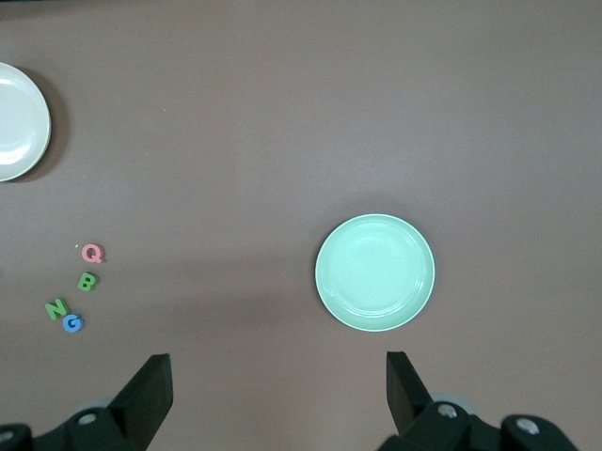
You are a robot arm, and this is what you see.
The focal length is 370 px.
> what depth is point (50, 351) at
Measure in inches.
25.5 inches
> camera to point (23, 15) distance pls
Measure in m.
0.609 meters
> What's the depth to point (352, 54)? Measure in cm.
60.3 centimeters
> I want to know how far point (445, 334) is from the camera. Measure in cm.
63.1 centimeters
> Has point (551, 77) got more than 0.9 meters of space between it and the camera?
no
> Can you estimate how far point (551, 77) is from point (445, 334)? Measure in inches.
18.5 inches
